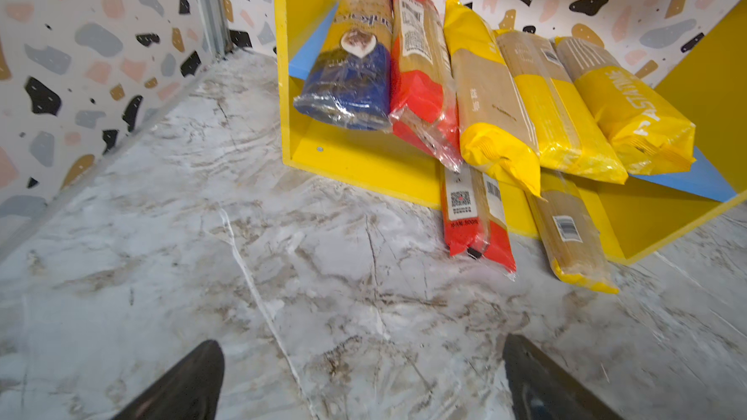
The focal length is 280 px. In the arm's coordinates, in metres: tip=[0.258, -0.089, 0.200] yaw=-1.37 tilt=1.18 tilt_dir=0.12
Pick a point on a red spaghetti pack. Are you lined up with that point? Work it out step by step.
Red spaghetti pack: pixel (475, 218)
Where the gripper would land if it went straight down: (317, 418)
Offset right in the picture ≈ 0.167 m
Offset up in the picture ≈ 0.180 m
Picture right, in the arm's axes = (cos(yaw), sin(yaw)) = (cos(-1.37), sin(-1.37)) = (0.199, -0.980)
Picture up, in the arm's axes = (-sin(yaw), cos(yaw)) = (0.980, 0.199)
Move = offset right × picture right + offset up × picture up = 0.167 × (0.199, -0.980) + 0.180 × (0.980, 0.199) = (0.210, -0.128) m
New position = tip + move = (0.258, -0.089) + (0.210, -0.128) = (0.468, -0.217) m
Distance to move = √(0.210² + (-0.128)²) = 0.246 m
Lined up (within 0.02 m)? 0.246 ≥ 0.02, so no
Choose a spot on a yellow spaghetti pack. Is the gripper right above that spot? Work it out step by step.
Yellow spaghetti pack: pixel (573, 236)
Where the gripper would land if it went straight down: (317, 418)
Offset right in the picture ≈ 0.296 m
Offset up in the picture ≈ 0.169 m
Picture right, in the arm's axes = (cos(yaw), sin(yaw)) = (cos(-1.37), sin(-1.37)) = (0.199, -0.980)
Picture up, in the arm's axes = (-sin(yaw), cos(yaw)) = (0.980, 0.199)
Move = offset right × picture right + offset up × picture up = 0.296 × (0.199, -0.980) + 0.169 × (0.980, 0.199) = (0.225, -0.256) m
New position = tip + move = (0.258, -0.089) + (0.225, -0.256) = (0.483, -0.345) m
Distance to move = √(0.225² + (-0.256)²) = 0.341 m
Lined up (within 0.02 m)? 0.341 ≥ 0.02, so no
